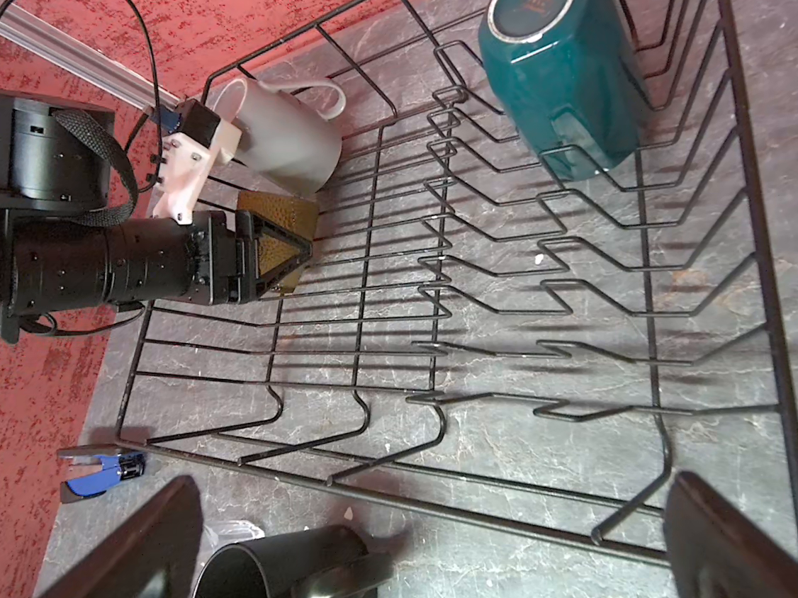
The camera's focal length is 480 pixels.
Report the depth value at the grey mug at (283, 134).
approximately 17.0 inches

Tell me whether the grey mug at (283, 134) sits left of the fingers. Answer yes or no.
yes

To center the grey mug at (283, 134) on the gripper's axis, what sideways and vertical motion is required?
4.8 inches left / 1.3 inches down

